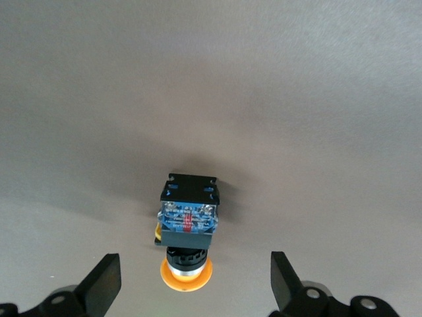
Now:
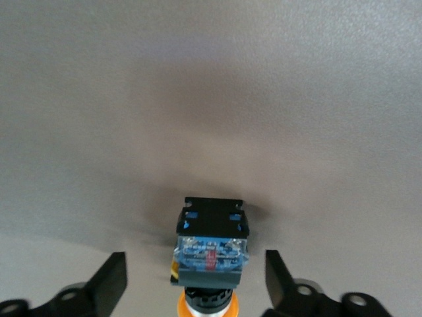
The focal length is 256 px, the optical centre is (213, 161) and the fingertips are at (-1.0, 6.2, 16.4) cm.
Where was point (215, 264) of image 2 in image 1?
[191, 226]
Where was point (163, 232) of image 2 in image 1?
[150, 204]
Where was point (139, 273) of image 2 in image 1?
[129, 241]
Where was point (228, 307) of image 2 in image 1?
[203, 267]
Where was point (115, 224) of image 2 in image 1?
[109, 195]
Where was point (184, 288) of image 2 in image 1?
[166, 250]
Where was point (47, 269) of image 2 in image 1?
[49, 235]
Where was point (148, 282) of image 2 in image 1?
[136, 249]
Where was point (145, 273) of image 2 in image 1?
[134, 241]
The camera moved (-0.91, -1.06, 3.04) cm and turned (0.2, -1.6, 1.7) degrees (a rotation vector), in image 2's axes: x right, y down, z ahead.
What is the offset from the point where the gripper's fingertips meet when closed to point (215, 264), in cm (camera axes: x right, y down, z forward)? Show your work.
Same point in image 1: (191, 226)
Lens distortion: small
With the camera's turn undone = (191, 226) rotated by (-0.2, 1.6, -1.7) degrees = (200, 227)
Parallax in y = 227 − 264 = -37 px
Pixels from centre = 227 − 161 = 66 px
Depth = (focal length × move down − pixels from centre × move ahead) / parallax = (256 × (-1.06) − 66 × 3.04) / (-37) = (-271.36 − 200.64) / (-37) = -472 / (-37) = 12.8 cm
Right of the camera = (x − centre x) × depth / focal length = (215 − 213) × 12.8 / 256 = 0.1 cm
Down from the camera = (y − centre y) × depth / focal length = (264 − 161) × 12.8 / 256 = 5.2 cm
From the fingertips = (right, down, depth) − fingertips = (0.1, 5.2, 12.8) − (-1.0, 6.2, 16.4) = (1.1, -1.0, -3.6) cm
Would closing now pinch that exact spot? maybe
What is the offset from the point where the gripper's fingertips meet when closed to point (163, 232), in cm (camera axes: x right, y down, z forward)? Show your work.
Same point in image 1: (150, 204)
Lens distortion: small
With the camera's turn undone = (150, 204) rotated by (-0.2, 1.6, -1.7) degrees = (159, 206)
Parallax in y = 206 − 232 = -26 px
Pixels from centre = 206 − 161 = 45 px
Depth = (focal length × move down − pixels from centre × move ahead) / parallax = (256 × (-1.06) − 45 × 3.04) / (-26) = (-271.36 − 136.8) / (-26) = -408.16 / (-26) = 15.7 cm
Right of the camera = (x − centre x) × depth / focal length = (163 − 213) × 15.7 / 256 = -3.1 cm
Down from the camera = (y − centre y) × depth / focal length = (232 − 161) × 15.7 / 256 = 4.4 cm
From the fingertips = (right, down, depth) − fingertips = (-3.1, 4.4, 15.7) − (-1.0, 6.2, 16.4) = (-2.1, -1.8, -0.7) cm
Would closing now pinch that exact spot? no
